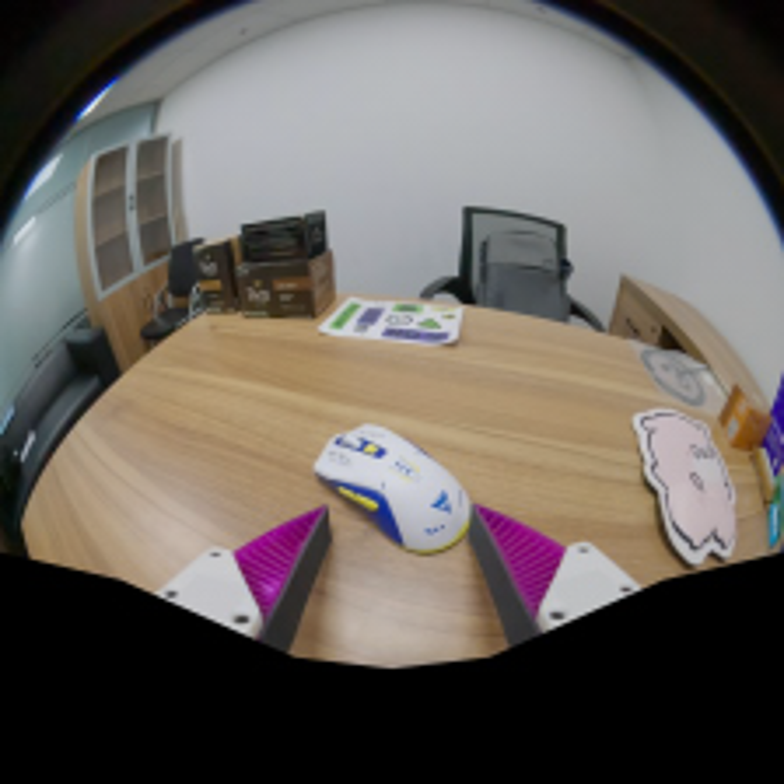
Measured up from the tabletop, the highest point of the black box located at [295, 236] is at 0.156 metres.
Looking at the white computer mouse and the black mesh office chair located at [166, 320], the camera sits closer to the white computer mouse.
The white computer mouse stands 0.036 metres high.
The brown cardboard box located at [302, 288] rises 0.088 metres from the tabletop.
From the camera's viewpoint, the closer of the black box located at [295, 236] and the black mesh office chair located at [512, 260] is the black box.
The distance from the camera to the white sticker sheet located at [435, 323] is 0.446 metres.
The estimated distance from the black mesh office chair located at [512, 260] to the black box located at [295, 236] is 0.812 metres.
